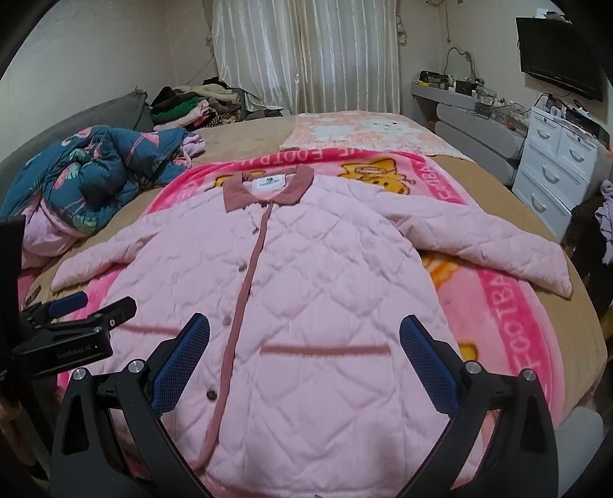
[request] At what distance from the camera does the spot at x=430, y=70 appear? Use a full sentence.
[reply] The spot at x=430, y=70 is at a depth of 192.4 centimetres.
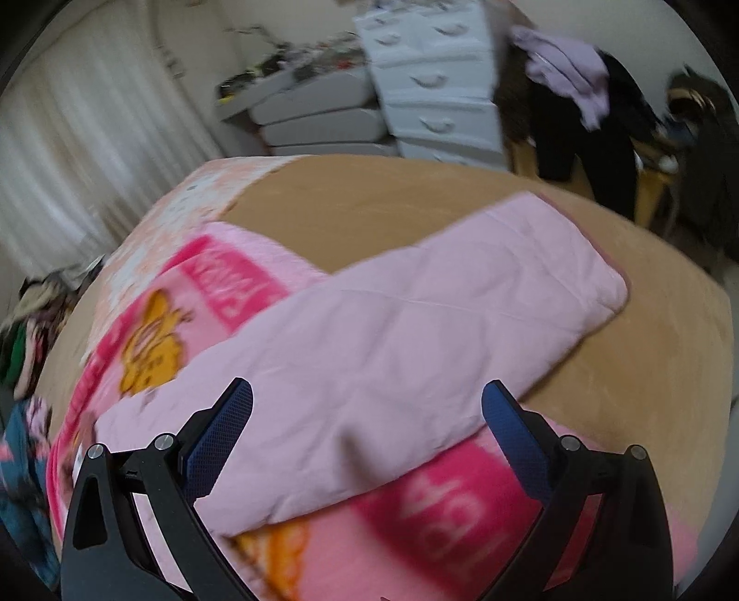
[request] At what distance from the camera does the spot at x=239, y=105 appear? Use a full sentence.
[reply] The spot at x=239, y=105 is at a depth of 161.7 centimetres.
